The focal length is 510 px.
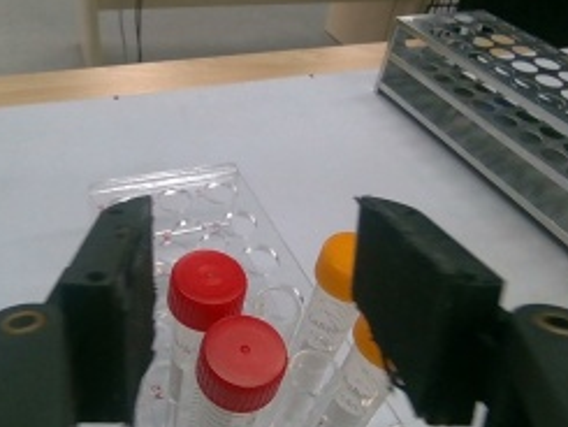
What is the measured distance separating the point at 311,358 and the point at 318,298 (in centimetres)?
2.8

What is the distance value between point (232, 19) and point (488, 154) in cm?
222.4

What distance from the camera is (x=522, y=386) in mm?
66

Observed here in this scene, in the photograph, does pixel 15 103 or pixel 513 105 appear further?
pixel 15 103

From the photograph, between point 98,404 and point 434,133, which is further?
point 434,133

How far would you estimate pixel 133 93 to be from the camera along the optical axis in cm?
48.3

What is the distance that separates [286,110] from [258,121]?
0.113ft

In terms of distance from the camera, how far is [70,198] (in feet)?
1.076

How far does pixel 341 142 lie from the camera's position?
17.25 inches

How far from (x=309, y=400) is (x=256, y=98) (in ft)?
1.133

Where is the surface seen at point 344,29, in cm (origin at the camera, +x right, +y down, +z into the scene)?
(24.4, -78.1, 222.5)

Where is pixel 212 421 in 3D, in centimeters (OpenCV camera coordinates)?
(-1.8, 5.3, 12.5)

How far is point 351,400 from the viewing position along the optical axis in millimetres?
158

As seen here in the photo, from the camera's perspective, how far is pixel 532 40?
47.1cm

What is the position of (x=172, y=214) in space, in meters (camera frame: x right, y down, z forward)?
(-0.053, 0.001, 0.232)

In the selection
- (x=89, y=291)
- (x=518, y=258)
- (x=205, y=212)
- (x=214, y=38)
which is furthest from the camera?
(x=214, y=38)

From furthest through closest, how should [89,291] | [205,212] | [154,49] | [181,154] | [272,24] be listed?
[272,24], [154,49], [181,154], [205,212], [89,291]

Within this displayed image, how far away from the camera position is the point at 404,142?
0.453 metres

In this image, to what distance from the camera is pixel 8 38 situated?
2.006 metres

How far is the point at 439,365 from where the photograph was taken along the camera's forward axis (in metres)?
0.080

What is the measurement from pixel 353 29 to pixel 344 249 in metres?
2.129

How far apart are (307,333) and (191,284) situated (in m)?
0.060
